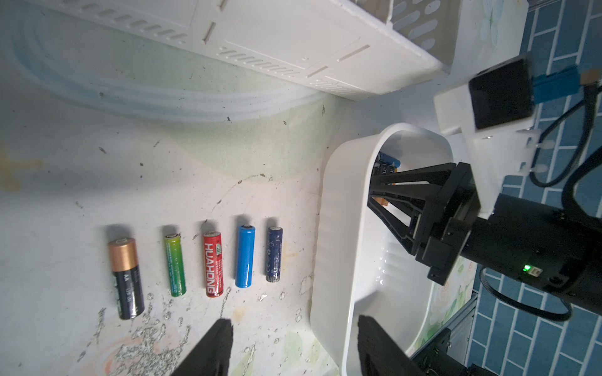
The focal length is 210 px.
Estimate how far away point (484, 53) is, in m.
0.396
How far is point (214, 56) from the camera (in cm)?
14.4
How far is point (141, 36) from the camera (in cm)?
12.4
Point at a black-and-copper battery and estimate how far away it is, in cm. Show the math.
Position in the image: (122, 247)
Edge pixels: (120, 238), (133, 318)
Span in pixels = sqrt((133 - 120)^2 + (318 - 238)^2) = 81 px
Real span: about 5.0 cm
Depth = focal length * real span / span in pixels = 210 * 5.0 / 81 = 13.0 cm
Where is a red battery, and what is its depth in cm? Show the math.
Position in the image: (212, 238)
Edge pixels: (211, 231), (215, 297)
Span in pixels = sqrt((215 - 211)^2 + (297 - 231)^2) = 66 px
Real span: about 5.0 cm
Depth = focal length * real span / span in pixels = 210 * 5.0 / 66 = 15.9 cm
